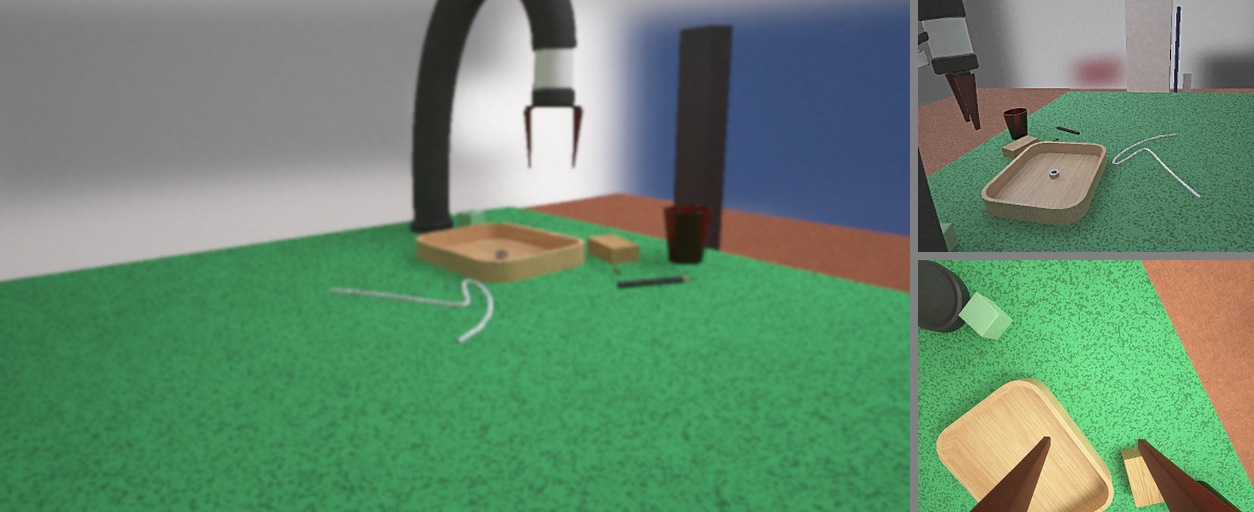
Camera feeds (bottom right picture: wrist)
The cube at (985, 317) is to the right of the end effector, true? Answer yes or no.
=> No
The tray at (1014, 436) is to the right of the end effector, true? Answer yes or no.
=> No
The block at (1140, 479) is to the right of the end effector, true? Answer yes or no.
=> Yes
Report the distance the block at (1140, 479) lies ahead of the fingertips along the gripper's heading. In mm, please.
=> 103 mm
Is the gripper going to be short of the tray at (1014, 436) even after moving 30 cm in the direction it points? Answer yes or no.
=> No
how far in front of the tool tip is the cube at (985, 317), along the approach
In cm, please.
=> 9.4 cm
